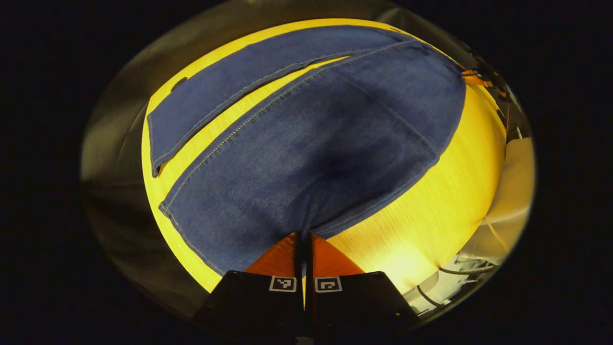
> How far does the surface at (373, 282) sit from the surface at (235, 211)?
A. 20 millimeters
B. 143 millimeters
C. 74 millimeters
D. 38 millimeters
B
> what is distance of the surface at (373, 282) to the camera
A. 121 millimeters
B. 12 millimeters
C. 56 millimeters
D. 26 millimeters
C
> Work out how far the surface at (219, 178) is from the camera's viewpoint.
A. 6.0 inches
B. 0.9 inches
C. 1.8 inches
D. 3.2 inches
A
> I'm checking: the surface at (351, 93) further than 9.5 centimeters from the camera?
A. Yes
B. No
A
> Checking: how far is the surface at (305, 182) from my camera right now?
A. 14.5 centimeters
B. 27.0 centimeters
A
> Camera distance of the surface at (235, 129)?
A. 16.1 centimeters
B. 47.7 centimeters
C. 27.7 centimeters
A
